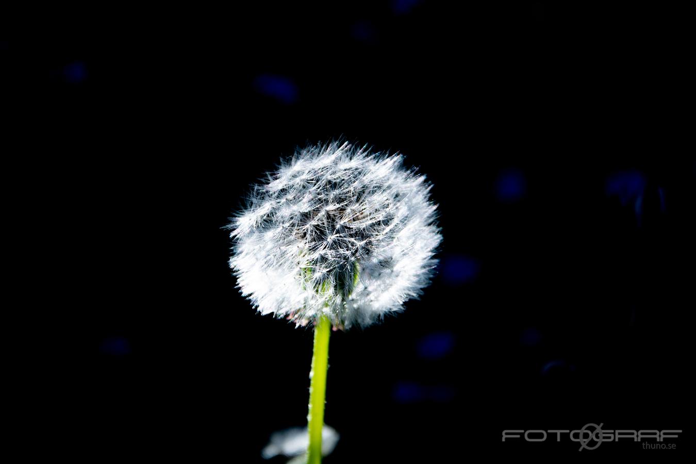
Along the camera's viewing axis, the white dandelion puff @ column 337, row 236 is 8.7 cm out.
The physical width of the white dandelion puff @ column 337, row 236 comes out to 4.4 cm.
